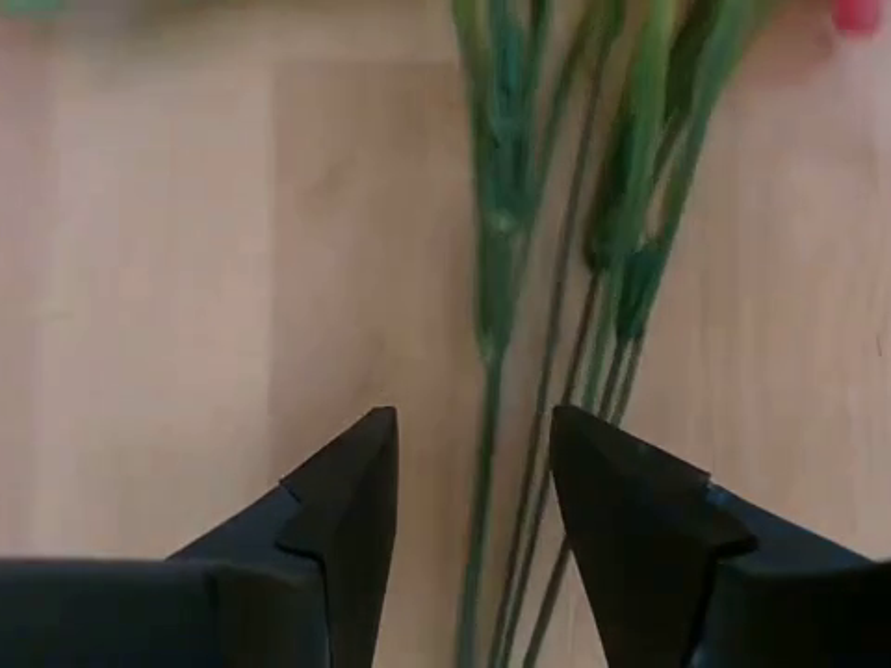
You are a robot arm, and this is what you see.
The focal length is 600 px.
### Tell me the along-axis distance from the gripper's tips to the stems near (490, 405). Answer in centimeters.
1.6 cm

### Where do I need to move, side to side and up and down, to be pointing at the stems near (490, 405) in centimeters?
0.4 cm to the right, 0.0 cm up

